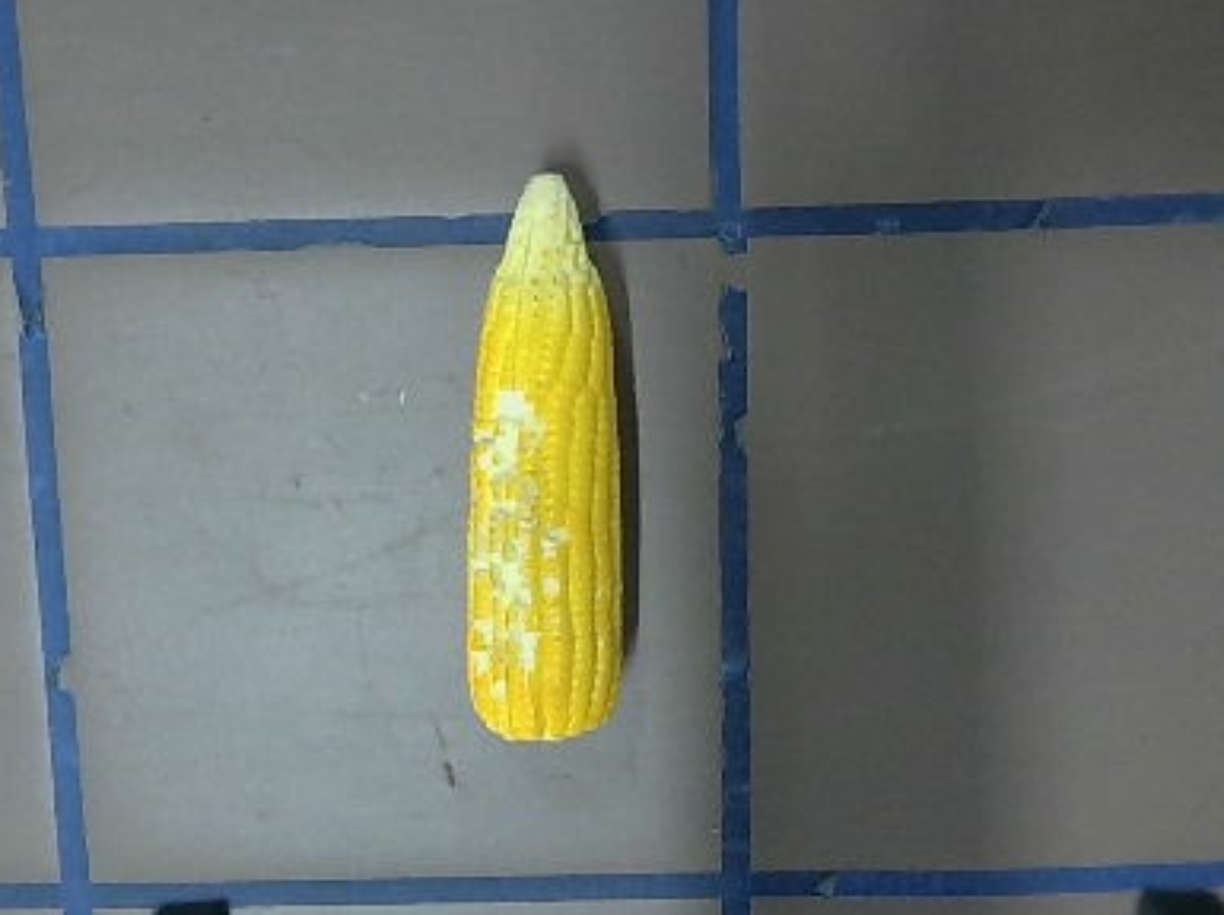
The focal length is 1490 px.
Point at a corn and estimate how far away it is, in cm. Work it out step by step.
Position in the image: (545, 443)
Endpoints: (545, 176), (545, 738)
Apparent span = 738 - 176 = 562 px
Real span ≈ 18.0 cm
Depth = focal length · real span / apparent span = 1490 · 18.0 / 562 = 47.7 cm
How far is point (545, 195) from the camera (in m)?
0.48
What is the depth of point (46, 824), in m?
0.55
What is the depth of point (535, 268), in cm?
47.0
